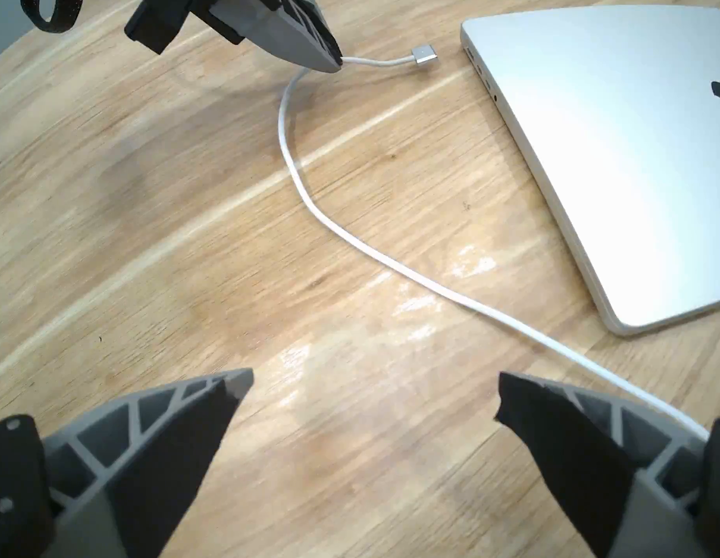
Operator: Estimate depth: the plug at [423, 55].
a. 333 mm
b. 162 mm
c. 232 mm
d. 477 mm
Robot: c
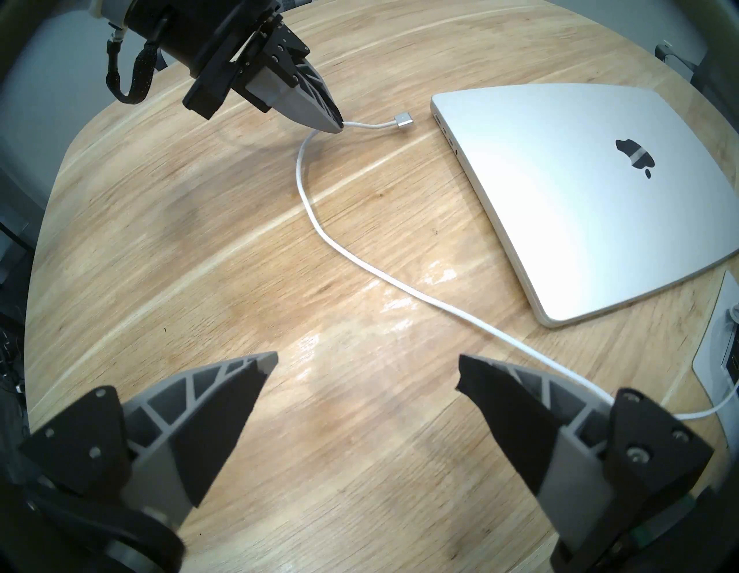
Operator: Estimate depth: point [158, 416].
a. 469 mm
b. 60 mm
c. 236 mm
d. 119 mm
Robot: b
